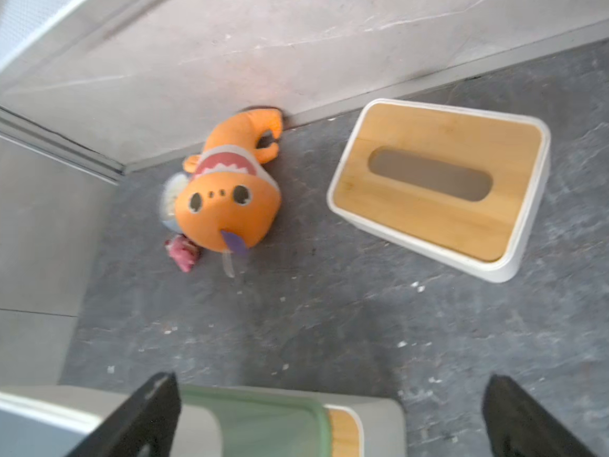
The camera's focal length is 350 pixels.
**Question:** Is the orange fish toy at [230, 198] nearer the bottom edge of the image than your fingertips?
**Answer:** No.

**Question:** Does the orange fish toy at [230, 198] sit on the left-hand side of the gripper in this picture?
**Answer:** Yes.

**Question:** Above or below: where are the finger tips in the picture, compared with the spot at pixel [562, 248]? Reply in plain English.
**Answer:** The finger tips appear below the spot at pixel [562, 248] in the picture.

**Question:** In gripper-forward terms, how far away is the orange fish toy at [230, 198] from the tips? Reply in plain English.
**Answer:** Along where the gripper points, the separation between its tips and the orange fish toy at [230, 198] is 294 millimeters.

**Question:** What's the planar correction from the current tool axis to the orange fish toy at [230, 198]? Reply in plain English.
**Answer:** The in-plane displacement from the gripper axis to the orange fish toy at [230, 198] amounts to 124 millimeters to the left and 101 millimeters down.

